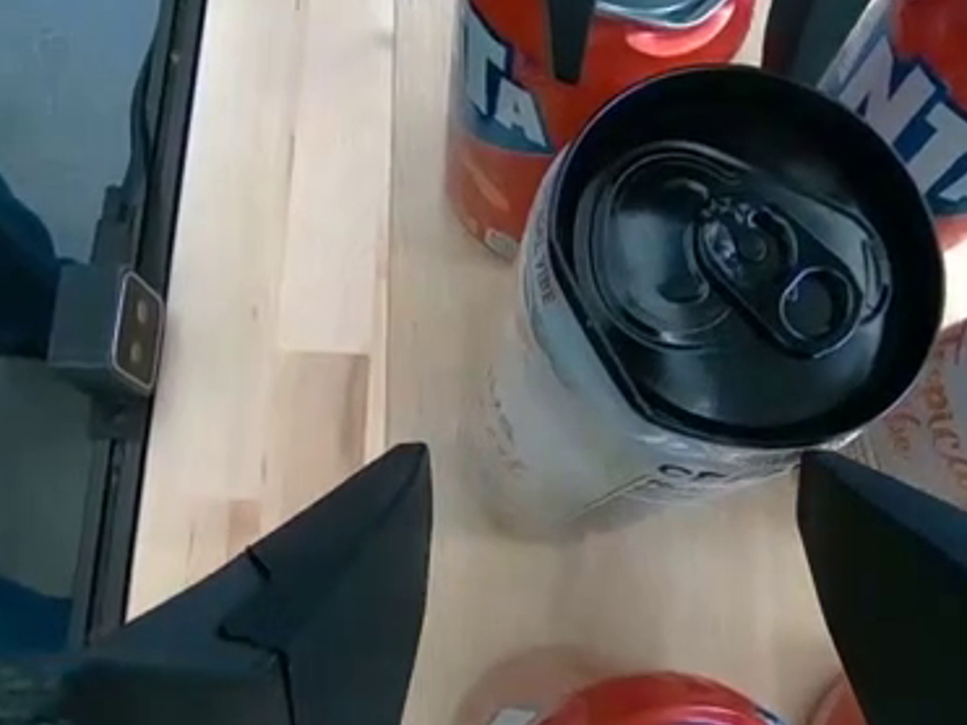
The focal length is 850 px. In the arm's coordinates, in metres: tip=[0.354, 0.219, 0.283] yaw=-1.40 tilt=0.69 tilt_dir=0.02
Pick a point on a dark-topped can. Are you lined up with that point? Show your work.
Dark-topped can: at (718, 335)
Going straight down, the gripper lands at: (634, 481)
Gap right in the image ≈ 0.008 m
Gap up in the image ≈ 0.016 m
Image right, in the arm's axes = (cos(yaw), sin(yaw)) = (cos(-1.40), sin(-1.40)) = (0.170, -0.985)
Image up, in the arm's axes = (-sin(yaw), cos(yaw)) = (0.985, 0.170)
Move = gap right × image right + gap up × image up = 0.008 × (0.170, -0.985) + 0.016 × (0.985, 0.170) = (0.017, -0.005) m
Target = tip + move = (0.354, 0.219) + (0.017, -0.005) = (0.371, 0.214) m
Distance to move = √(0.017² + (-0.005)²) = 0.018 m
Lined up (within 0.02 m)? 0.018 < 0.02, so yes
